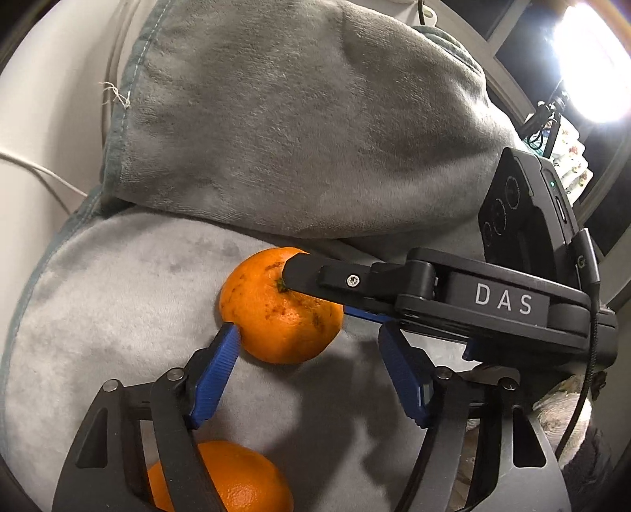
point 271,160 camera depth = 15.3 centimetres
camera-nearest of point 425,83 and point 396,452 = point 425,83
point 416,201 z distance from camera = 16.7 centimetres
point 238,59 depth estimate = 10.3 centimetres
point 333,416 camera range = 13.5 centimetres
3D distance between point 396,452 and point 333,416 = 6.4 centimetres
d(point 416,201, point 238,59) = 15.9 centimetres
